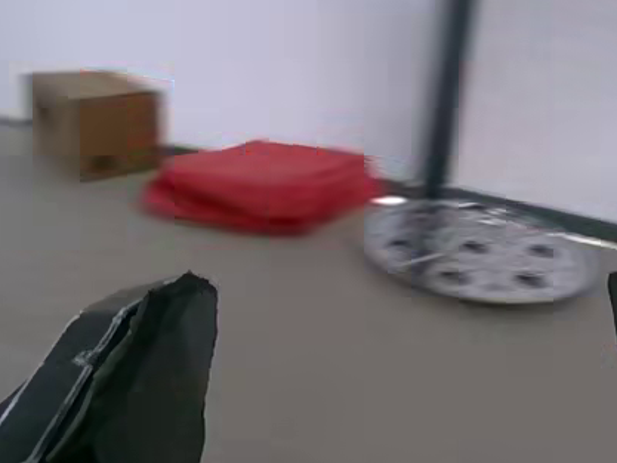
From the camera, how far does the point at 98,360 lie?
70 millimetres

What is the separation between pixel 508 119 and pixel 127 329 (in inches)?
31.49

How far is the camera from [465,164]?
83.4 centimetres

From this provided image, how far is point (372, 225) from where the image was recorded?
0.544 m

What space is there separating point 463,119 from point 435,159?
2.78 inches

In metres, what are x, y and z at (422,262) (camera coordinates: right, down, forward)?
(0.096, 0.026, 0.481)

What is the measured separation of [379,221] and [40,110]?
0.422 m

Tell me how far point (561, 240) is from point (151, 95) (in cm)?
48.6

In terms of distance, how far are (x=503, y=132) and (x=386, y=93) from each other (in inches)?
7.07

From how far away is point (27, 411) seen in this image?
0.064 m

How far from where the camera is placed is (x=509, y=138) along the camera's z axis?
80.2cm

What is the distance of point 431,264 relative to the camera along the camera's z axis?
47.8 cm

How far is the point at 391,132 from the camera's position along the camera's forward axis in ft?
2.823

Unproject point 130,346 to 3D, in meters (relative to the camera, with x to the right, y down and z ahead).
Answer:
(-0.022, 0.014, 0.073)

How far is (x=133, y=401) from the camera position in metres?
0.068

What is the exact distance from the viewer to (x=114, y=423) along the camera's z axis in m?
0.065

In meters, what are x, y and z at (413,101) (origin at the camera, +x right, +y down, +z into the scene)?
(0.155, -0.191, 0.838)
